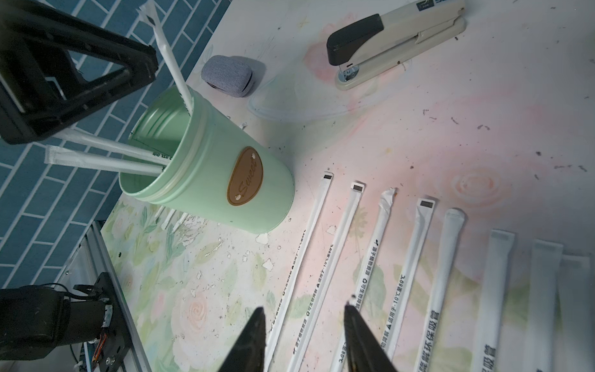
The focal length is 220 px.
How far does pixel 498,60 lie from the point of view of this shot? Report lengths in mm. 223
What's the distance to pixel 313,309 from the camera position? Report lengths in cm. 22.8
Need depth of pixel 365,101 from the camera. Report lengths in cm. 28.6
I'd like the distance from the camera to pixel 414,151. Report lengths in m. 0.234
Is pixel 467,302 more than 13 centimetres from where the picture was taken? yes
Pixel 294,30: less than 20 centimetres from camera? no
